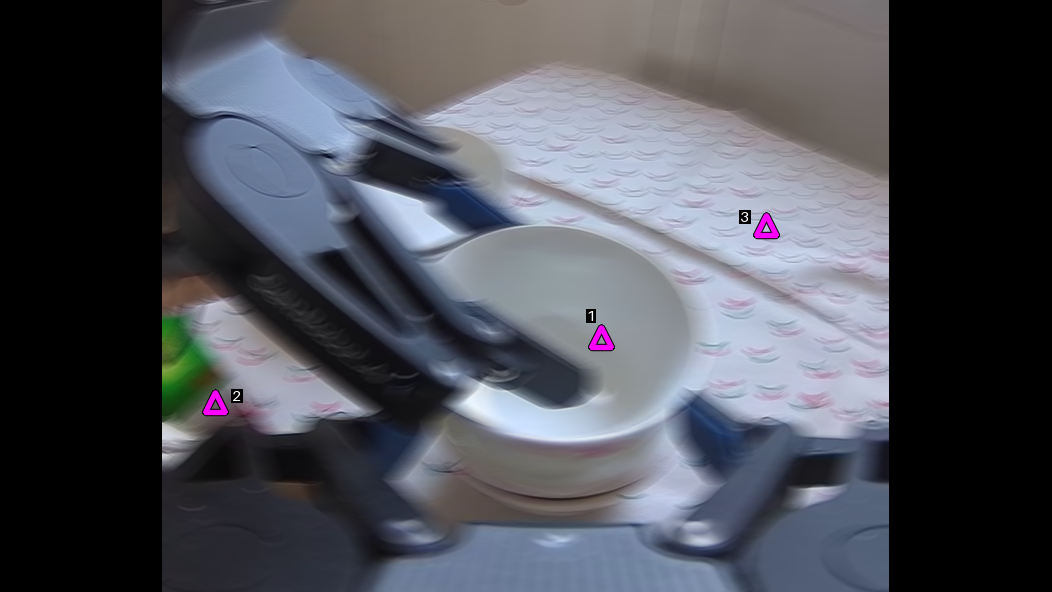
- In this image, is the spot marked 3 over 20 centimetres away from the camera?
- Yep
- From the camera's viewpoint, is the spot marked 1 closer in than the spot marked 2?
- Yep
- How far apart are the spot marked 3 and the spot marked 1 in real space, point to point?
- 28.3 centimetres
